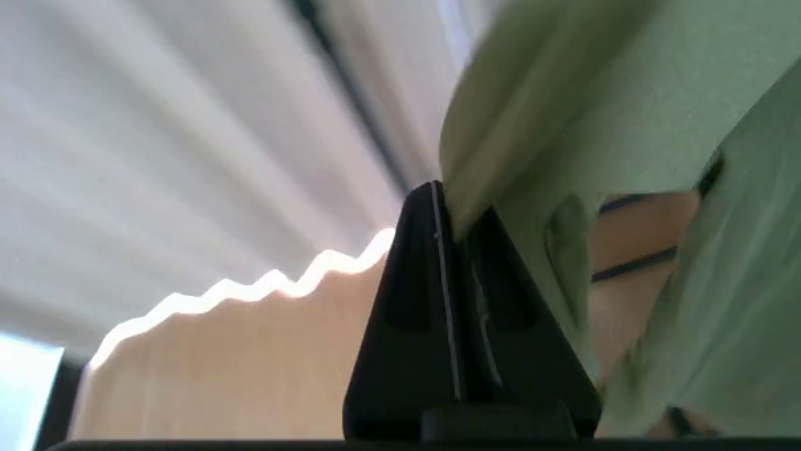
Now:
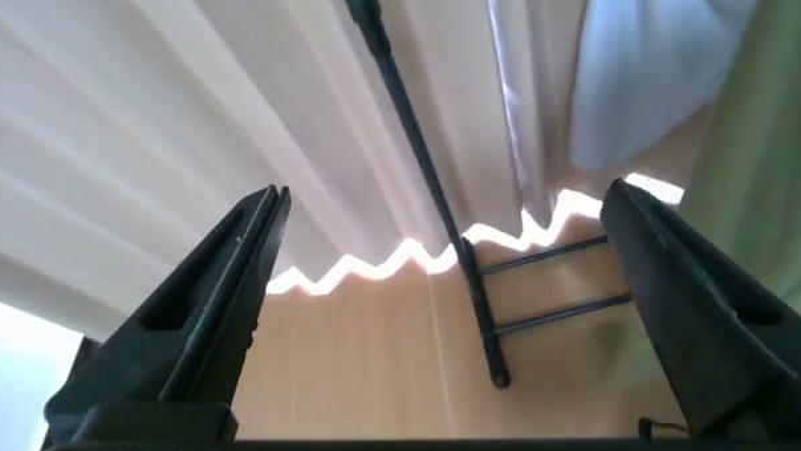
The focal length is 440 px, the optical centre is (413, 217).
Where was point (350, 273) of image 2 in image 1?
[330, 271]
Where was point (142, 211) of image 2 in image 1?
[105, 228]
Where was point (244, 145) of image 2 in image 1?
[204, 152]
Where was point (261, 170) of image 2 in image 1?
[225, 176]
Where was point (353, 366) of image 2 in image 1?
[339, 365]
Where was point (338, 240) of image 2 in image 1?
[314, 239]
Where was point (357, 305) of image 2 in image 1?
[338, 303]
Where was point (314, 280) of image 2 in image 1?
[294, 281]
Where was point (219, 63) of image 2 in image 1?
[164, 71]
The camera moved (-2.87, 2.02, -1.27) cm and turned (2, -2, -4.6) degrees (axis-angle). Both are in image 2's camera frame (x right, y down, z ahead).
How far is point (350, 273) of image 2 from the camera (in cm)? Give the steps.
Same point in image 1: (330, 271)
Lens distortion: small
With the camera's turn undone = (330, 271) rotated by (-2, 2, 4.6) degrees = (341, 280)
Shift in x = 341 − 350 = -9 px, too small to triangulate
Depth by eye ≈ 134.2 cm
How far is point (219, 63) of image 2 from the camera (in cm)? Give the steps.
Same point in image 1: (164, 71)
Lens distortion: small
With the camera's turn undone = (164, 71) rotated by (-2, 2, 4.6) degrees = (198, 72)
Shift in x = 198 − 219 = -21 px
Pixels from centre = 198 − 413 = -215 px
Depth = (focal length × move right − pixels from centre × move ahead) / shift = (440 × (-2.87) − (-215) × (-1.27)) / (-21) = (-1262.8 − 273.05) / (-21) = -1535.85 / (-21) = 73.1 cm
